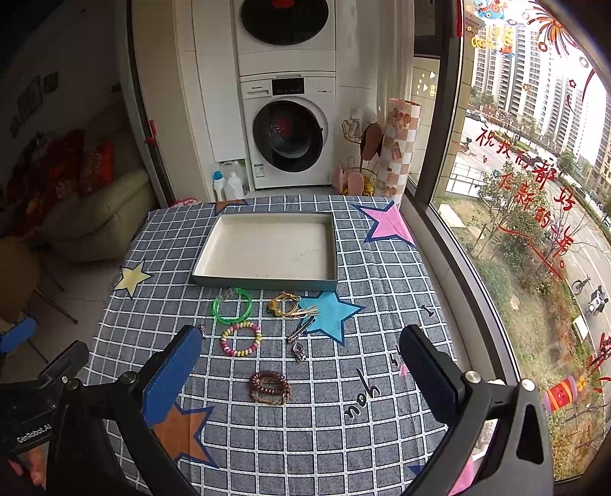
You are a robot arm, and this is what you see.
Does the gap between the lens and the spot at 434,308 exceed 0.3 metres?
Yep

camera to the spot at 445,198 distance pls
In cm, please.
116.3 centimetres

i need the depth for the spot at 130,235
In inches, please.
45.3 inches

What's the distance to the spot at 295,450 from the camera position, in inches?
10.1 inches

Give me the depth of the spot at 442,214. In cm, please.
120.4 centimetres

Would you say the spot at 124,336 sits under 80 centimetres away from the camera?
Yep

